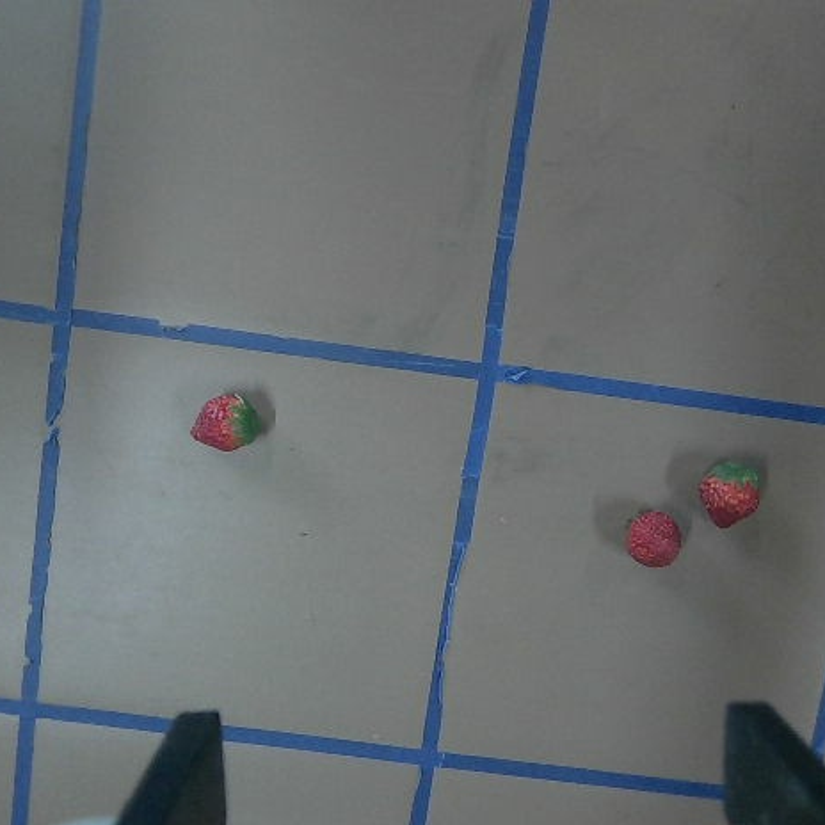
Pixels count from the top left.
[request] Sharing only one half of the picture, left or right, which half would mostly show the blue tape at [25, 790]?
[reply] Left
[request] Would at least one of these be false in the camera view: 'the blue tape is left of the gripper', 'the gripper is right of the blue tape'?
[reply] No
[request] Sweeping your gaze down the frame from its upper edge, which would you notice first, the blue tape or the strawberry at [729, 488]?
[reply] The strawberry
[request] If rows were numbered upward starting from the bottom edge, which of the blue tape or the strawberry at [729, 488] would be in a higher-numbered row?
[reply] The strawberry
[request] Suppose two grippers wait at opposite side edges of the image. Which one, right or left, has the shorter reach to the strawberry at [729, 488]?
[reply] Right
